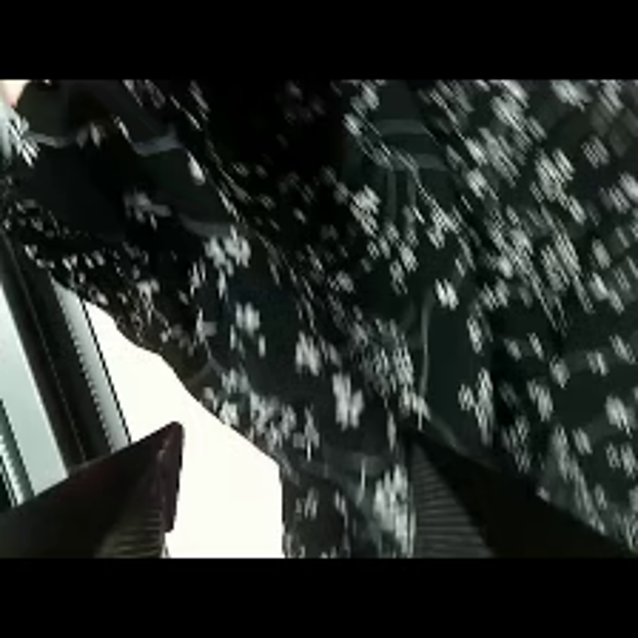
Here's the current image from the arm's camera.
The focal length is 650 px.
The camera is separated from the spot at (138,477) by 0.143 m.
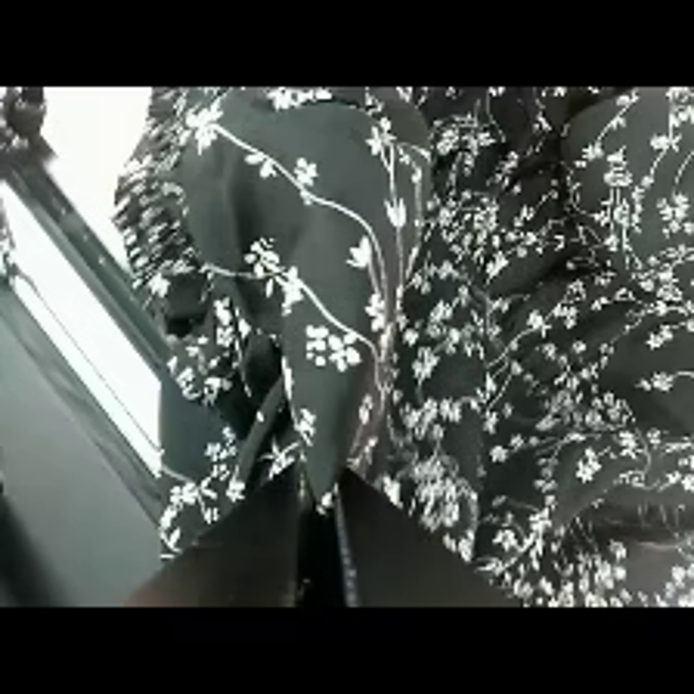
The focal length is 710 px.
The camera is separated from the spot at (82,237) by 0.473 m.
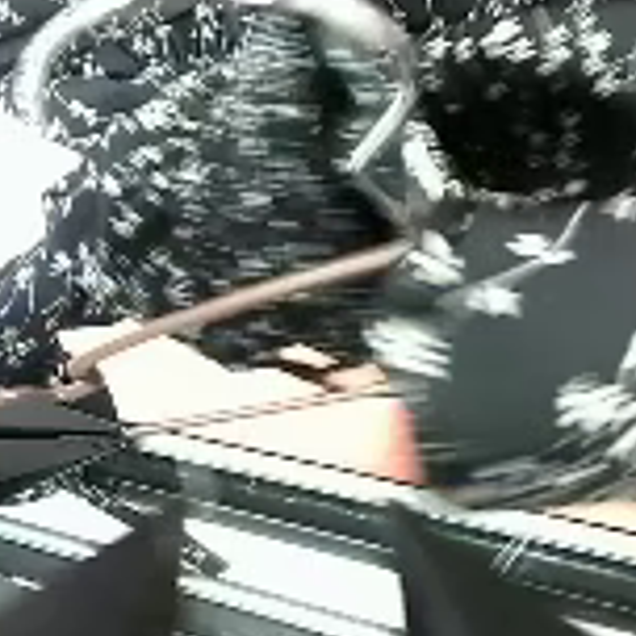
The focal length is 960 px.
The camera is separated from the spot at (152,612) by 0.143 m.
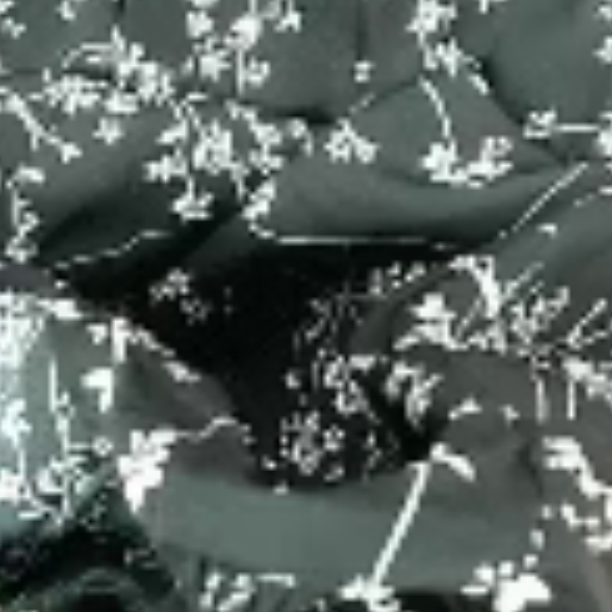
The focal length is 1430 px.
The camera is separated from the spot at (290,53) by 0.305 m.
